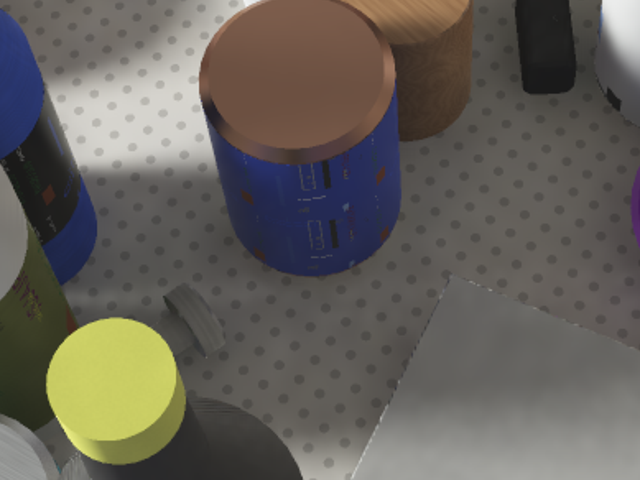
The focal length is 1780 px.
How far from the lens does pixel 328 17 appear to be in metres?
0.672

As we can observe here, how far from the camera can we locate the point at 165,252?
757mm

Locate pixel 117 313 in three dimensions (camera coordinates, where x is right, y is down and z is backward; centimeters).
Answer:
(-8.5, 3.1, -74.6)

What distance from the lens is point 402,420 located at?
68.5 centimetres

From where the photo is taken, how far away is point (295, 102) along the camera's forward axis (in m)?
0.657

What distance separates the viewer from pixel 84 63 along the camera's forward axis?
0.799 meters

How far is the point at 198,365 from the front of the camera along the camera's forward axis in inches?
28.89

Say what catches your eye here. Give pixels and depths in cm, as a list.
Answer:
- charger (545, 36): 76.0 cm
- cylinder (415, 18): 70.5 cm
- can (305, 132): 65.2 cm

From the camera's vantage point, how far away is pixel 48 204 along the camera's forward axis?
697 millimetres

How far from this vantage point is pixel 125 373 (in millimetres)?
410
